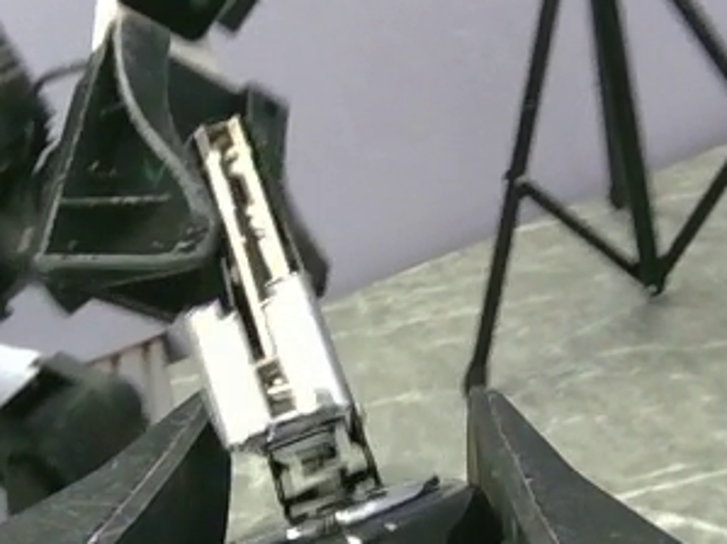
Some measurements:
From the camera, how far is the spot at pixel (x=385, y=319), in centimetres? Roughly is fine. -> about 81 cm
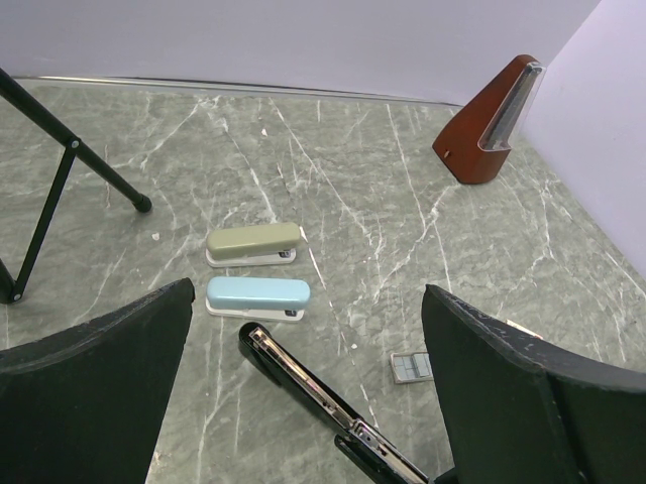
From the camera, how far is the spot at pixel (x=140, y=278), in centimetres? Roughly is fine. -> about 42 cm
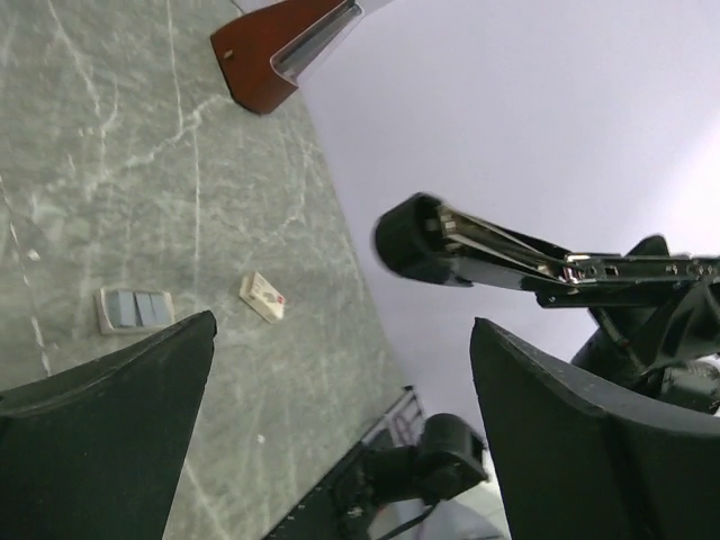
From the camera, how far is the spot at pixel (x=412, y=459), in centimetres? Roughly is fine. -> about 53 cm
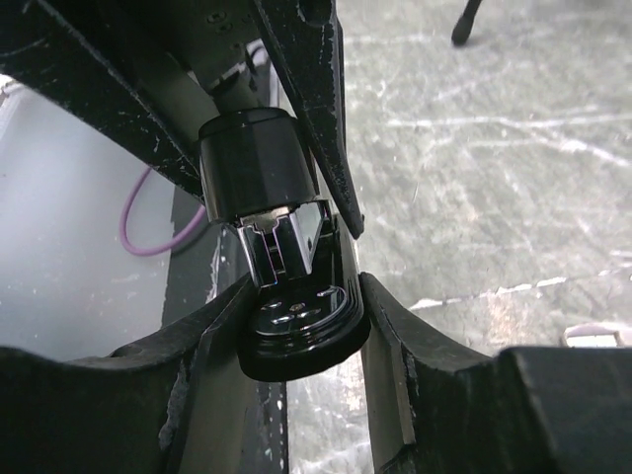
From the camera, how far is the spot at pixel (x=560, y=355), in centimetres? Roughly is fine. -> about 4 cm
